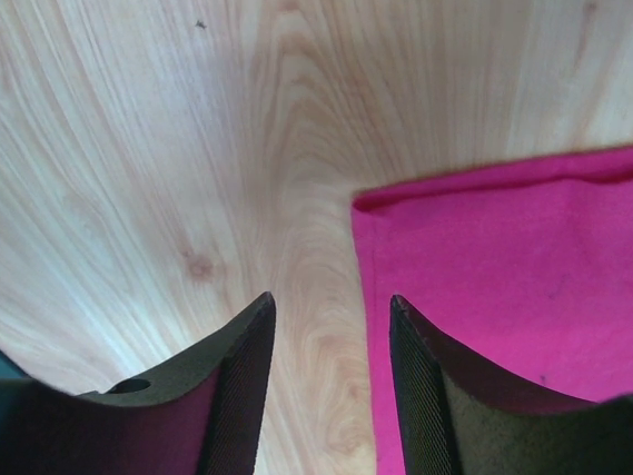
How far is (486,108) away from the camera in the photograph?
0.444ft

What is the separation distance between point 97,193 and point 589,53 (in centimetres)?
16.5

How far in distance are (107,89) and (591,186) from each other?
0.165 meters

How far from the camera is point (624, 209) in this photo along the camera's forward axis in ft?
0.528

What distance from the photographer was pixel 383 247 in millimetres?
173

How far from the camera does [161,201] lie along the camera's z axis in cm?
15.9

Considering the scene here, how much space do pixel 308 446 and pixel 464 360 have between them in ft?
0.819

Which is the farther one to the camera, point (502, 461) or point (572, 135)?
point (572, 135)

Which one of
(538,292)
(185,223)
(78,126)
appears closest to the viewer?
(78,126)

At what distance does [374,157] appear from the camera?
5.80 inches

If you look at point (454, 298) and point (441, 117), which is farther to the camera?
point (454, 298)

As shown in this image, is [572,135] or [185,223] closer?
[572,135]

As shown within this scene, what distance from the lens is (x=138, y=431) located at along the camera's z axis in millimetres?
49

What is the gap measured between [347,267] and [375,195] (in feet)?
0.128

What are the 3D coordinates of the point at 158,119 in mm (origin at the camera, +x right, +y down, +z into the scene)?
(-49, -37, 138)

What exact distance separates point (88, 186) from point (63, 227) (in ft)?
0.081

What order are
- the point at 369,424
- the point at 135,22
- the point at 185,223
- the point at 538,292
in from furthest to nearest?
1. the point at 369,424
2. the point at 538,292
3. the point at 185,223
4. the point at 135,22

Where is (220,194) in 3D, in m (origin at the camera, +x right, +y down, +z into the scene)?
(-0.034, -0.015, 0.157)

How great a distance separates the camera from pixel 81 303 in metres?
0.196

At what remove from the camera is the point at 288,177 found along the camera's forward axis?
0.500 feet

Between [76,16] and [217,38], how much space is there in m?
0.037

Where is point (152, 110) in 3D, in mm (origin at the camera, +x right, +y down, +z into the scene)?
(-50, -39, 136)

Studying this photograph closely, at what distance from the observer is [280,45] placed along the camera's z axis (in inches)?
4.83
